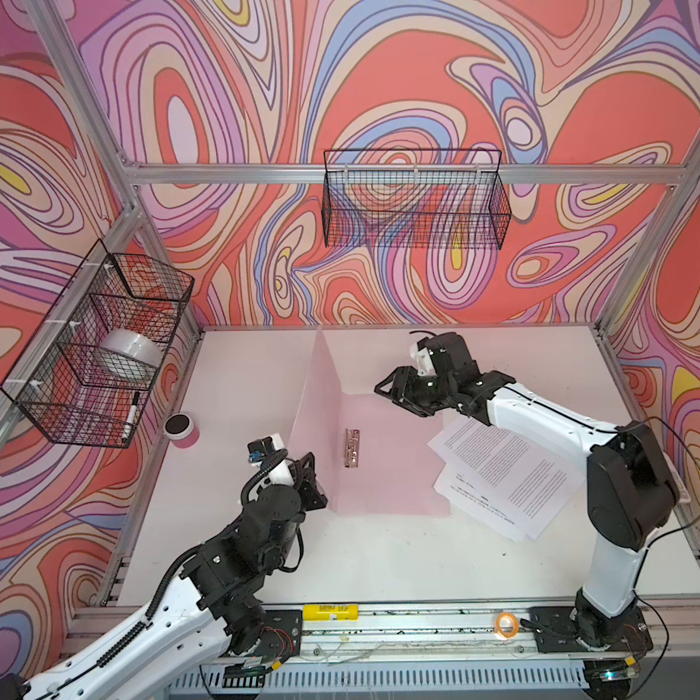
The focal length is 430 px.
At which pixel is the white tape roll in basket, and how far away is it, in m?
(135, 346), 0.739 m
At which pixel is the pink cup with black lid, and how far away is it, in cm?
(179, 427), 95.0 cm
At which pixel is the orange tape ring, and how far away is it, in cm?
(507, 625), 75.8 cm
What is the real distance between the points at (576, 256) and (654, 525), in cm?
80.6
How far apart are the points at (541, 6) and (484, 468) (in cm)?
88.3
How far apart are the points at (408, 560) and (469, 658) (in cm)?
18.8
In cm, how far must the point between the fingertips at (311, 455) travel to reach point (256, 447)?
14.4
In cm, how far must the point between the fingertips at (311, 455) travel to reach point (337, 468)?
20.1
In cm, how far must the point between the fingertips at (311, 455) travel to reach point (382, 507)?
22.1
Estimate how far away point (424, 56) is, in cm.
79.2
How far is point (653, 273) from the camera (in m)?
1.071
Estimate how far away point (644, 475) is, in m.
0.532
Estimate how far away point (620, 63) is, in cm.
80.1
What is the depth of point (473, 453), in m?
0.977
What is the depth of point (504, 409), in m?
0.623
